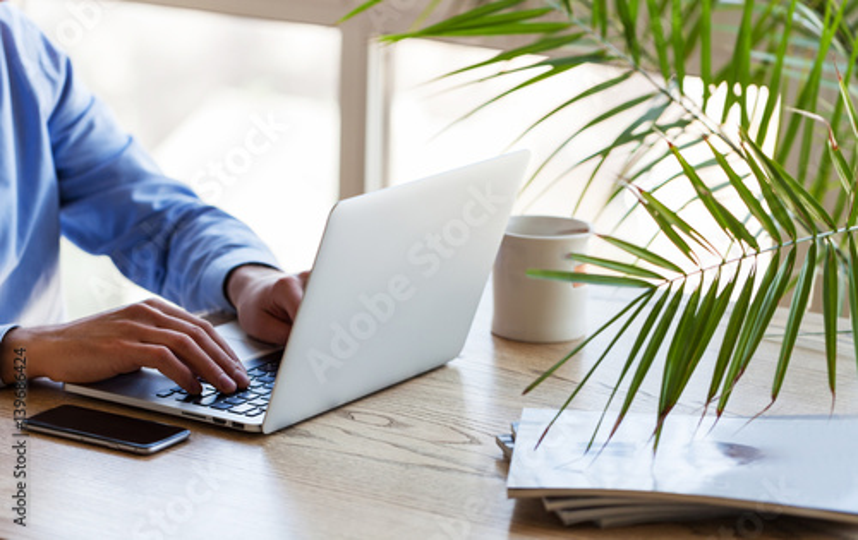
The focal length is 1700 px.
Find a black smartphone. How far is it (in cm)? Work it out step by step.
Pixel: (107, 429)
Edges: (24, 420), (184, 439)
Apparent size = √((184 - 24)² + (439 - 420)²) = 161 px
Actual size ≈ 12.4 cm
Distance from the camera = focal length · actual size / apparent size = 1700 · 12.4 / 161 = 130.9 cm
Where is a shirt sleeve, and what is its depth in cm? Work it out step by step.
Pixel: (136, 203)
Edges: (40, 62), (229, 306)
Apparent size = √((229 - 40)² + (306 - 62)²) = 309 px
Actual size ≈ 33.1 cm
Distance from the camera = focal length · actual size / apparent size = 1700 · 33.1 / 309 = 182.1 cm
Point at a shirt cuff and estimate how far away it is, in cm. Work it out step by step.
Pixel: (227, 268)
Edges: (206, 290), (259, 251)
Apparent size = √((259 - 206)² + (290 - 251)²) = 66 px
Actual size ≈ 6.4 cm
Distance from the camera = focal length · actual size / apparent size = 1700 · 6.4 / 66 = 164.8 cm
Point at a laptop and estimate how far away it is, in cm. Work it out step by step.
Pixel: (361, 302)
Edges: (179, 415), (525, 165)
Apparent size = √((525 - 179)² + (415 - 165)²) = 427 px
Actual size ≈ 34.5 cm
Distance from the camera = focal length · actual size / apparent size = 1700 · 34.5 / 427 = 137.4 cm
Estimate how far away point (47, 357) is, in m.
1.40
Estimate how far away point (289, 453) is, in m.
1.29
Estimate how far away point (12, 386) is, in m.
1.42
